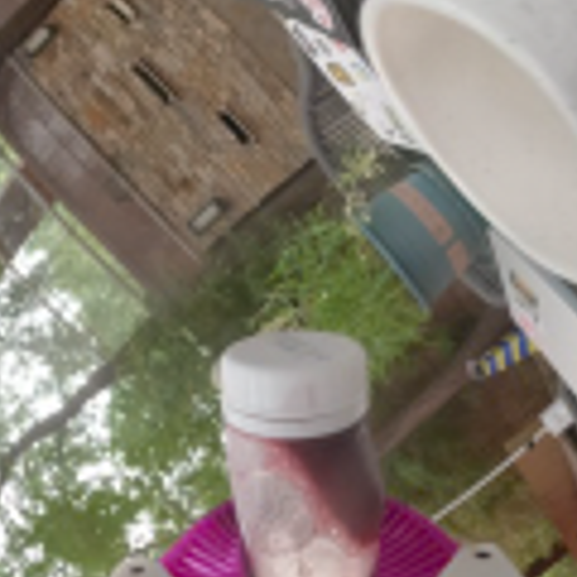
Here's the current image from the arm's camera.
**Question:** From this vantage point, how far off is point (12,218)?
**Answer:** 307 centimetres.

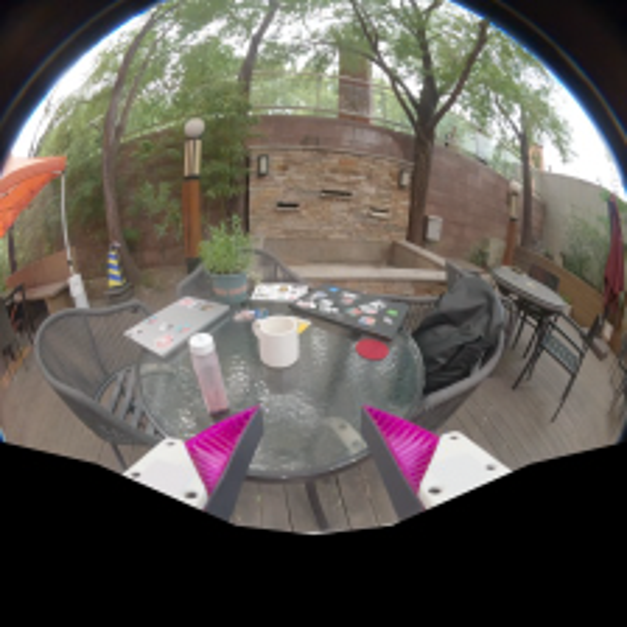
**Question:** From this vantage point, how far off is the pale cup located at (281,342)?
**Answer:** 55 centimetres.

